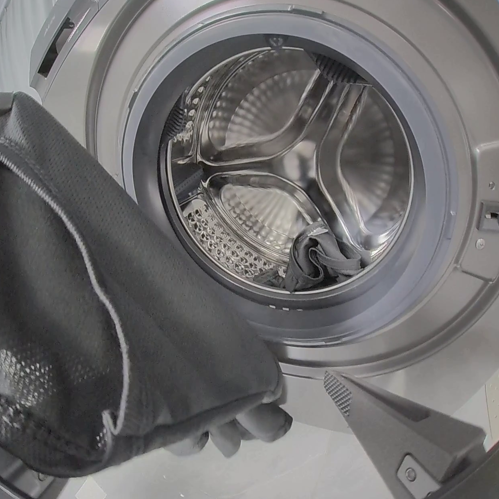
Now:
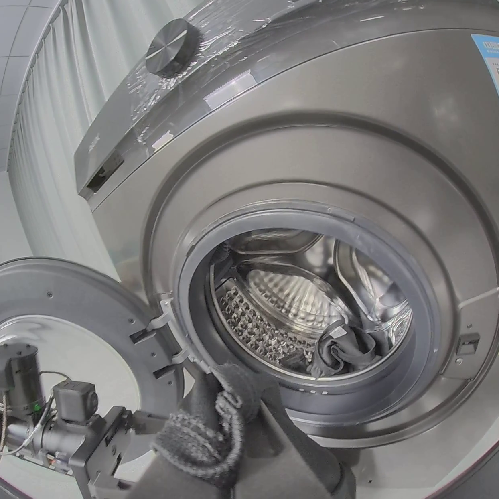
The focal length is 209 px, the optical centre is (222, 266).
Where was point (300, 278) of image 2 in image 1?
[276, 193]
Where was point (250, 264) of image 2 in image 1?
[222, 178]
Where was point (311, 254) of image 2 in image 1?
[290, 164]
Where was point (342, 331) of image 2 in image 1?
[322, 230]
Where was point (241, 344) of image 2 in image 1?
[203, 250]
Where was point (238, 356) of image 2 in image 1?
[198, 263]
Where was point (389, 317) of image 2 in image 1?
[374, 245]
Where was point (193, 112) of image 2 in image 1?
out of view
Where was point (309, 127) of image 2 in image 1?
out of view
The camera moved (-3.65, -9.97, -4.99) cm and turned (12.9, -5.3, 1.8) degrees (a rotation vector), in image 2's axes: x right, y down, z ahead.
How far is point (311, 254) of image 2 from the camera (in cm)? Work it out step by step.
In image 1: (290, 164)
Lens distortion: too large to triangulate
Depth ≈ 46.5 cm
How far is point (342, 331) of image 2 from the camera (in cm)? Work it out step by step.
In image 1: (322, 230)
Lens distortion: too large to triangulate
Depth ≈ 29.9 cm
